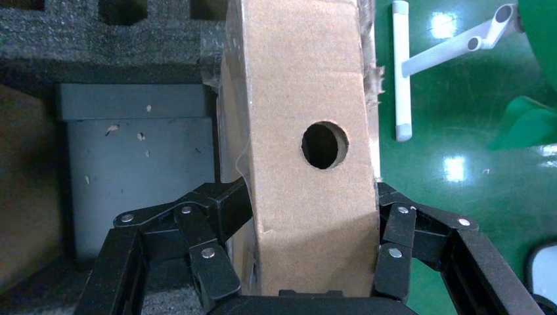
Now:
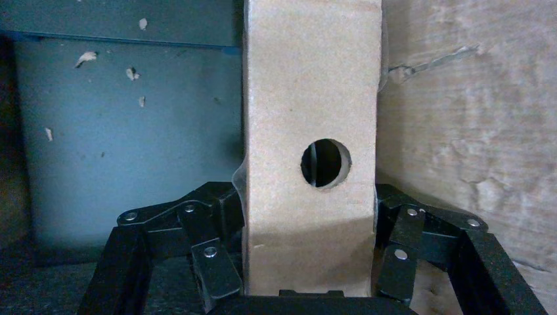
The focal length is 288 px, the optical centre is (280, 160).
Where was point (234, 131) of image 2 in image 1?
[210, 171]
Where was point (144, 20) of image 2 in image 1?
[149, 106]
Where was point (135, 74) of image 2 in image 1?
[143, 136]
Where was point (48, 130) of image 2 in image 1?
[86, 177]
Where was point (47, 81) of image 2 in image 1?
[87, 145]
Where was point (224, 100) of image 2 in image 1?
[202, 149]
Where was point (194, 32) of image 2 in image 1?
[180, 109]
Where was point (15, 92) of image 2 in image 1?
[67, 154]
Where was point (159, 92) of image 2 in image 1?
[159, 147]
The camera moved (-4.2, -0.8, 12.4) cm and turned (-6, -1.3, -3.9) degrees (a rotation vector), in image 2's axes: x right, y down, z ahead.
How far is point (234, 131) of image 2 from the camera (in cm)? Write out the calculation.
Match in image 1: (210, 171)
Lens distortion: small
Corrected for the turn = (210, 171) rotated by (6, 1.3, 3.9) degrees = (217, 136)
Shift in x = 217 − 234 = -17 px
Pixels from centre = 217 − 280 = -63 px
Depth = (focal length × move right − pixels from centre × move ahead) ÷ shift = (288 × (-4.2) − (-63) × 12.4) ÷ (-17) = (-1209.6 − (-781.2)) ÷ (-17) = -428.4 ÷ (-17) = 25.2 cm
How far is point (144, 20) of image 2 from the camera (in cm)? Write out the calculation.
Match in image 1: (149, 106)
Lens distortion: small
Corrected for the turn = (149, 106) rotated by (6, 1.3, 3.9) degrees = (158, 66)
Shift in y = 66 − 20 = 46 px
Pixels from centre = 66 − 160 = -94 px
Depth = (focal length × move down − pixels from centre × move ahead) ÷ shift = (288 × (-0.8) − (-94) × 12.4) ÷ 46 = (-230.4 − (-1165.6)) ÷ 46 = 935.2 ÷ 46 = 20.3 cm
